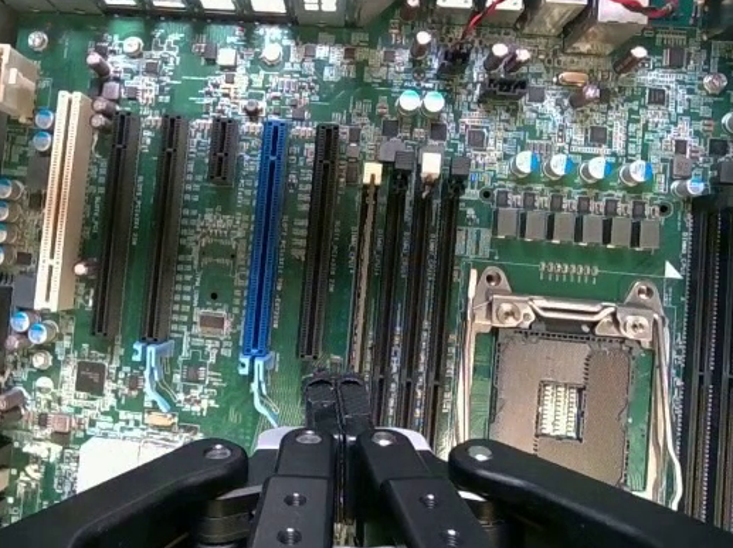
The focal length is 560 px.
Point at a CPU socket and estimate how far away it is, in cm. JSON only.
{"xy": [559, 388], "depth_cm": 20.8}
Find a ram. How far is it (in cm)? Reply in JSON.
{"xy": [363, 275], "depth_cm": 21.4}
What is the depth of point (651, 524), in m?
0.079
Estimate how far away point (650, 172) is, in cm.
20.3
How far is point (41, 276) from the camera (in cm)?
21.3
